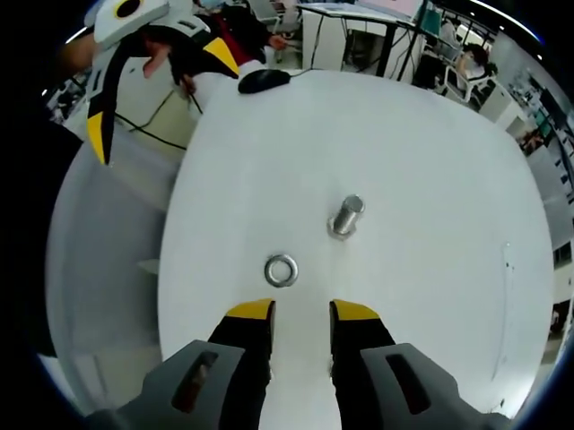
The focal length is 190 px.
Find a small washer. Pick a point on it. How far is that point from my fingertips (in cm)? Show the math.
Where the fingertips would meet: pixel (298, 306), depth ~ 12.5 cm
Small washer: pixel (275, 259), depth ~ 20.0 cm
Forward = object depth - fingertip depth = 20.0 - 12.5 = 7.5 cm
Right of the fingertips ~ -2.3 cm
Down from the fingertips ~ -1.9 cm
Total distance = sqrt(forward**2 + right**2 + down**2) = sqrt(7.5**2 + (-2.3)**2 + (-1.9)**2) = 8.1 cm
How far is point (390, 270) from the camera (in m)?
0.19
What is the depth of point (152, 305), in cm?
19.0
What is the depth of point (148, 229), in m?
0.21
